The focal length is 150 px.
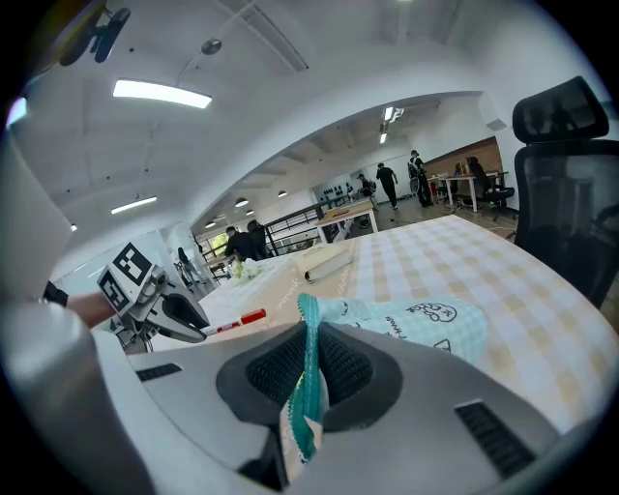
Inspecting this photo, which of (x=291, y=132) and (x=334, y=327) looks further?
(x=291, y=132)

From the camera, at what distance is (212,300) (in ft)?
1.931

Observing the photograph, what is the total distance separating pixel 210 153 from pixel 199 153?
40.6cm

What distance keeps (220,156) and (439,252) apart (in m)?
4.310

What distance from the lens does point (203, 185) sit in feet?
10.792

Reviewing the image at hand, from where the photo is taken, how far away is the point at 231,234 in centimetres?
271.6

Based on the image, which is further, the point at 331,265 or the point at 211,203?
the point at 211,203

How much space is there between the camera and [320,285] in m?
0.405

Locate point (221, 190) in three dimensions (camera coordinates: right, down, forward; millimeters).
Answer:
(-2397, -1558, 3239)

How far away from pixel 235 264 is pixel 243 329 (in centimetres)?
40.9

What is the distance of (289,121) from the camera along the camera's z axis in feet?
7.343

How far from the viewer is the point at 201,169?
10.051 feet

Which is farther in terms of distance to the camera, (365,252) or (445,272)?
(365,252)

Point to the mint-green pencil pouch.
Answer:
(426, 325)

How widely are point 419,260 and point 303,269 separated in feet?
1.104

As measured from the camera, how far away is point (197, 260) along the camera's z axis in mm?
4443

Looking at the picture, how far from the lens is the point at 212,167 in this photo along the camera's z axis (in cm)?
299.8

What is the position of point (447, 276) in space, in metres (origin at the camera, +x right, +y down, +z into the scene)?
(0.283, 0.055, 0.242)
